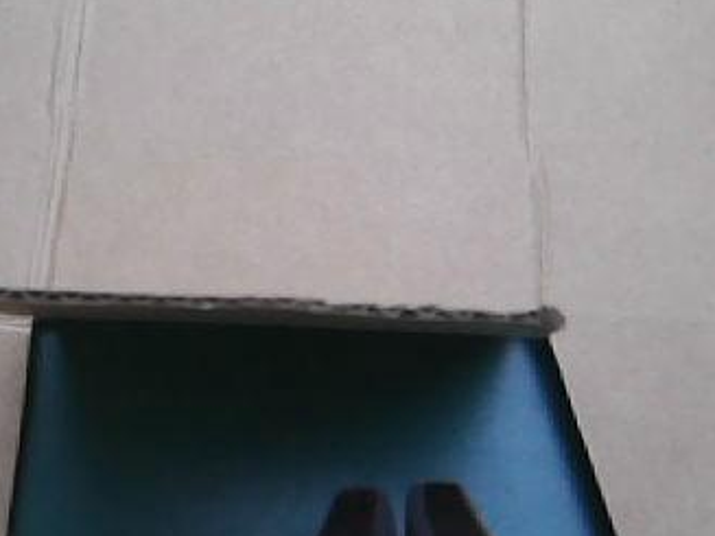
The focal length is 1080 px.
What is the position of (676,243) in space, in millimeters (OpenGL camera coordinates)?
(71, 5, -237)

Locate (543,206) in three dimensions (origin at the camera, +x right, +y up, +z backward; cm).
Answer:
(4.1, 1.4, -23.9)

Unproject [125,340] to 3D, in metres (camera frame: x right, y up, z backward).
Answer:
(-0.044, -0.014, -0.205)

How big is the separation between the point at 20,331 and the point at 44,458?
0.031m

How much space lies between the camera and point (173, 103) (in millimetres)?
243

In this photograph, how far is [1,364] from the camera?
0.223 metres

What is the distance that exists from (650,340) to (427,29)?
8.8 cm

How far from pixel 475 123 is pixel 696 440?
0.084 m

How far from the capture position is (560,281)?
233 mm

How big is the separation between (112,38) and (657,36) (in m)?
0.126

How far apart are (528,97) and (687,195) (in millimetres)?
42

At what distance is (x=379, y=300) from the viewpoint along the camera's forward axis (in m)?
0.230

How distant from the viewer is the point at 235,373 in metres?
0.194

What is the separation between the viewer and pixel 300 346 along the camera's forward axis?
0.206 metres

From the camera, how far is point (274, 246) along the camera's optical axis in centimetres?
23.3

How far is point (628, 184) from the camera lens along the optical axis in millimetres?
241

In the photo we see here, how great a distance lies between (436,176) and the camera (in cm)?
24.0

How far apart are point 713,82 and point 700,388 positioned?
0.073m
